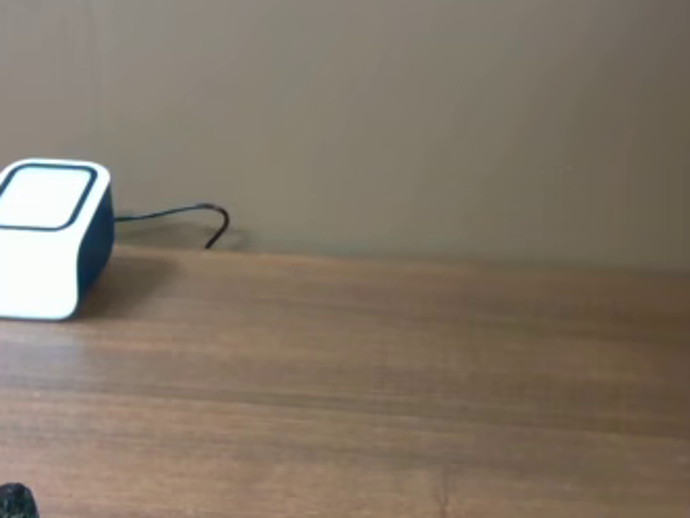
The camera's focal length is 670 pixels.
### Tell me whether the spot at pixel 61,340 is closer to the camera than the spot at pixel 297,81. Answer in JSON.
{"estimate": true}

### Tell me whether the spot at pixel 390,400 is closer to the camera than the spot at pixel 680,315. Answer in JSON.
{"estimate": true}

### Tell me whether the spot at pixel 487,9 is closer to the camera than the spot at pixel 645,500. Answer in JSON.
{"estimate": false}

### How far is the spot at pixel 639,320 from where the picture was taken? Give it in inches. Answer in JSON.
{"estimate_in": 21.5}

